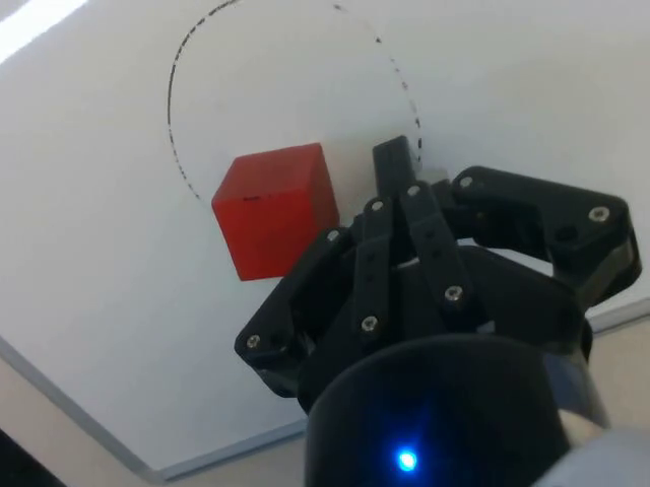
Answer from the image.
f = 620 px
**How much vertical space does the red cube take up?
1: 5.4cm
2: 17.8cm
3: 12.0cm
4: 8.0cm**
1

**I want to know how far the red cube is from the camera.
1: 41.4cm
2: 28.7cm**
2

